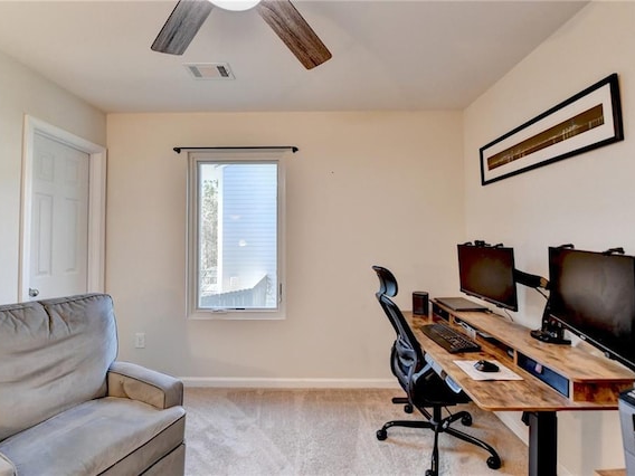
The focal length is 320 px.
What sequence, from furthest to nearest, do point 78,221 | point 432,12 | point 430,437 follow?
point 78,221, point 430,437, point 432,12

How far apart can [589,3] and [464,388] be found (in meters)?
1.90

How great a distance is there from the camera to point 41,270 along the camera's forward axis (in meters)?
2.40

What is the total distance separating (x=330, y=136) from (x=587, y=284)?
220 cm

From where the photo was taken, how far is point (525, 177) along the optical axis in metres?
2.03

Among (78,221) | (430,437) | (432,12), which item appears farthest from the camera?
(78,221)

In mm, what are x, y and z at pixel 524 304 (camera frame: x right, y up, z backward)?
(1342, -431, -2039)

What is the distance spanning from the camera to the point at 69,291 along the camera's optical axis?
268 centimetres

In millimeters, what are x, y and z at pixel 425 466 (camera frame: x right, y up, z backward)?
(629, -1330, -1849)

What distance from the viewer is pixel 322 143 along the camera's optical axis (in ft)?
9.54

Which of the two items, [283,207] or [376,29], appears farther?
[283,207]

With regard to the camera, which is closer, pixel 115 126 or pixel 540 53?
pixel 540 53

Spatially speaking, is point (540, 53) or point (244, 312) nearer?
point (540, 53)

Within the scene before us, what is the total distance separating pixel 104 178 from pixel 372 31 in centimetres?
256

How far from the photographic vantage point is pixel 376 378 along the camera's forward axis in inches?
112

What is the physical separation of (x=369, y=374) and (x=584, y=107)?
244 centimetres

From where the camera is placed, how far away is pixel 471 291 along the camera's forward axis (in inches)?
89.1

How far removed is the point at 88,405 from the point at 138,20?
2.00 metres

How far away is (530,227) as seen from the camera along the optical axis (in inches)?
78.0

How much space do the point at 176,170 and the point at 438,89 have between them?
7.68 feet

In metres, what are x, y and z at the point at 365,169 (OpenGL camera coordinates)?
(0.43, 0.62, -2.90)

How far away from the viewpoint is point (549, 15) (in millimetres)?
1609

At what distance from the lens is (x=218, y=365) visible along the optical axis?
2904 millimetres
